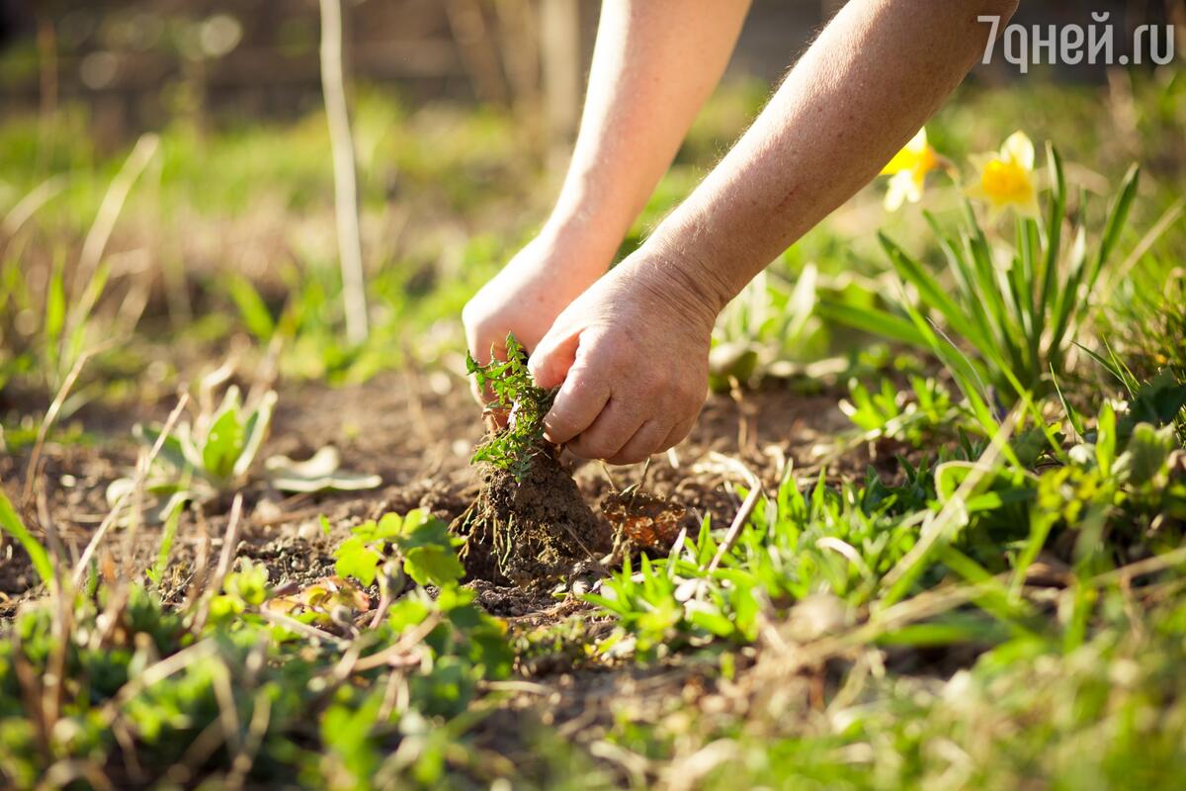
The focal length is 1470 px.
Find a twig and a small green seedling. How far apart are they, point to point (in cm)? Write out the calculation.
Twig: pixel (125, 494), depth ≈ 62.9 cm
Small green seedling: pixel (230, 457), depth ≈ 82.2 cm
Offset in the image plane ≈ 0.9 cm
Depth offset = 82.2 - 62.9 = 19.3 cm
Total distance = sqrt(offset in the image plane^2 + depth offset^2) = sqrt(0.9^2 + 19.3^2) = 19.3 cm
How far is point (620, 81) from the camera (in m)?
0.70
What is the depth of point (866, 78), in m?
0.59
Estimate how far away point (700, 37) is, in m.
0.71
